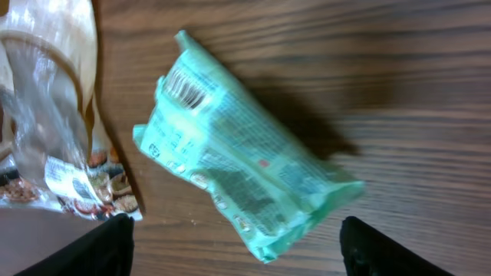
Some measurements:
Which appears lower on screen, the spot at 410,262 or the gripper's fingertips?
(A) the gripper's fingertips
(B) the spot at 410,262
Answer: B
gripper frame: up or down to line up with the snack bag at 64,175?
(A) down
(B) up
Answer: A
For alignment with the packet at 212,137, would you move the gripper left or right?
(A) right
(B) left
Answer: B
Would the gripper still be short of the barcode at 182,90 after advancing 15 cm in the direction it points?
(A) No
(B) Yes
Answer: A
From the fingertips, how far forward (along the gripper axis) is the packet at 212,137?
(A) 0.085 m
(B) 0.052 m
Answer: B
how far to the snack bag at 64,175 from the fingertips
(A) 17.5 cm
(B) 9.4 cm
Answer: A
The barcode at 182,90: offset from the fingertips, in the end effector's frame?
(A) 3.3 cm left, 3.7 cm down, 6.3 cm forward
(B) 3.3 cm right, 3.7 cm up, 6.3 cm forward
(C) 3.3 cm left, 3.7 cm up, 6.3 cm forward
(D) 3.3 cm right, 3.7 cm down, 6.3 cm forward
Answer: C
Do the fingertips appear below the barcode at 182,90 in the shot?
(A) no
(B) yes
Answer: B
